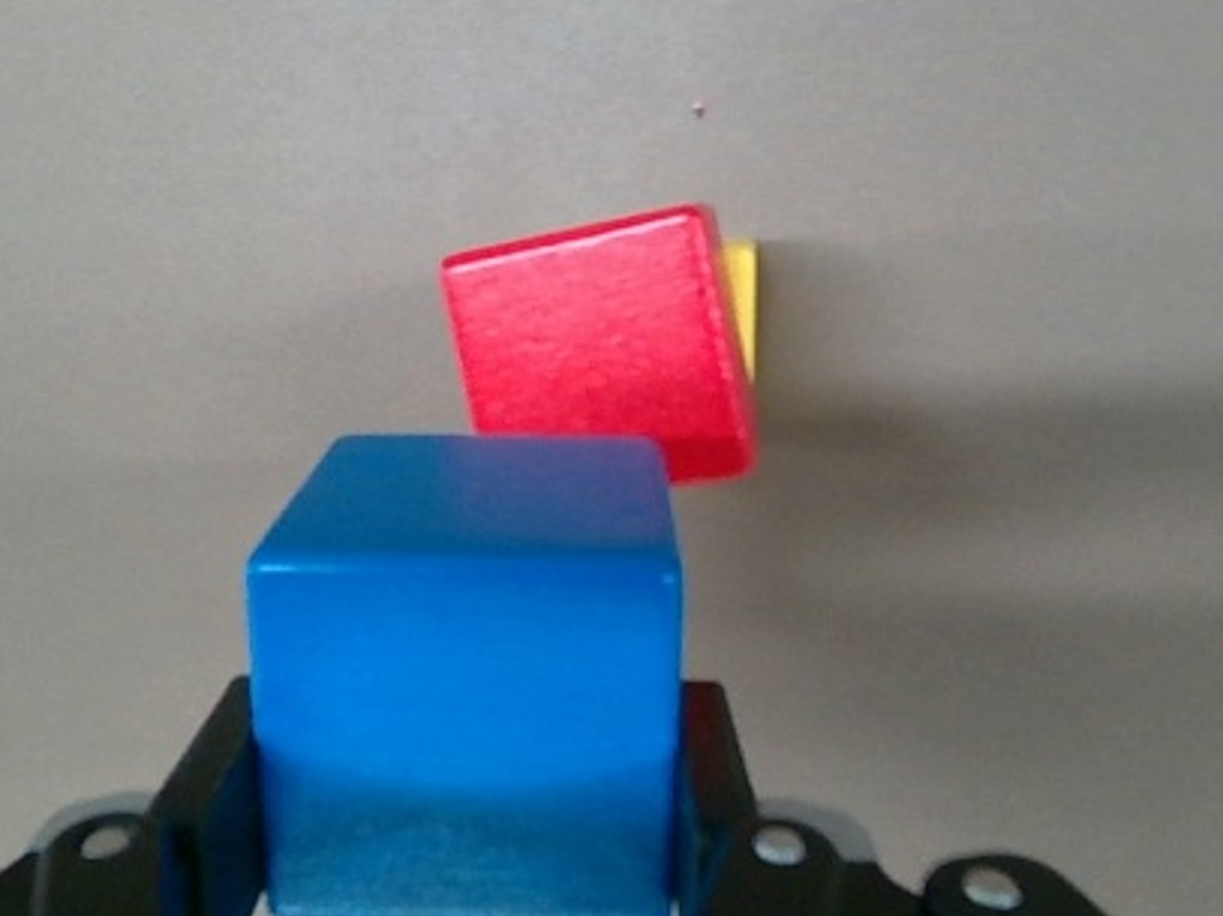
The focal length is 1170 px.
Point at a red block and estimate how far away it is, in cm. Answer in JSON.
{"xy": [590, 331], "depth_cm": 21.0}
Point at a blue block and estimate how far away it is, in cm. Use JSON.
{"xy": [464, 602], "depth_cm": 13.3}
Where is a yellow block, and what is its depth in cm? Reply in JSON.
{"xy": [749, 259], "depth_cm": 28.1}
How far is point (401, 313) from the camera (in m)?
0.32
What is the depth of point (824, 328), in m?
0.30
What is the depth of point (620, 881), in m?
0.14
